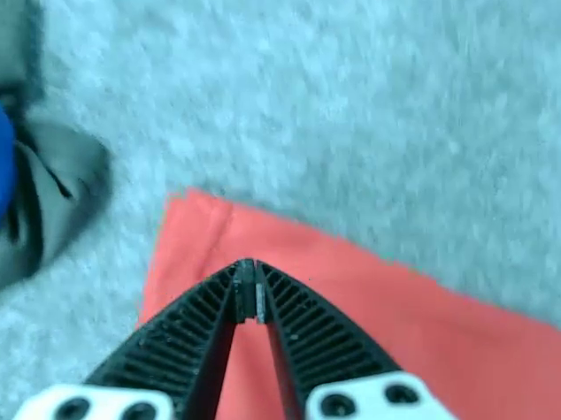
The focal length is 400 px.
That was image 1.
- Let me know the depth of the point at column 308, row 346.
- The camera is 9.1 cm from the point at column 308, row 346.
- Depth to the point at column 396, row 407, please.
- It's about 7.4 cm away.
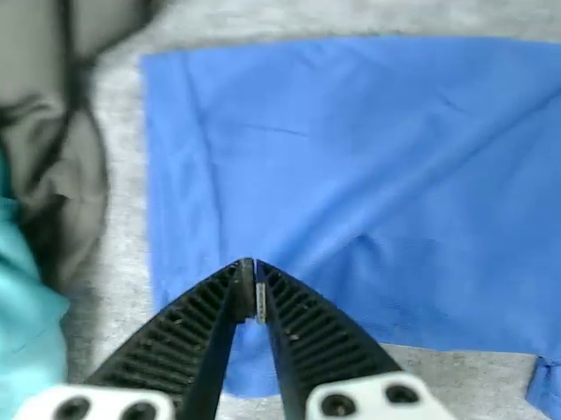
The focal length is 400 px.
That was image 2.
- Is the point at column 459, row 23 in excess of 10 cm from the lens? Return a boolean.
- True
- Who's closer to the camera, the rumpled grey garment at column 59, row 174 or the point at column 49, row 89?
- The point at column 49, row 89, by the look of it.
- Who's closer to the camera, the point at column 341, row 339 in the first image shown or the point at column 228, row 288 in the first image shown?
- The point at column 341, row 339 in the first image shown is closer.
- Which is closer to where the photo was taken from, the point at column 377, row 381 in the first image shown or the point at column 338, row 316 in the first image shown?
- The point at column 377, row 381 in the first image shown is nearer.
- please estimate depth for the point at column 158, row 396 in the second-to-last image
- It's roughly 7.3 cm from the lens.
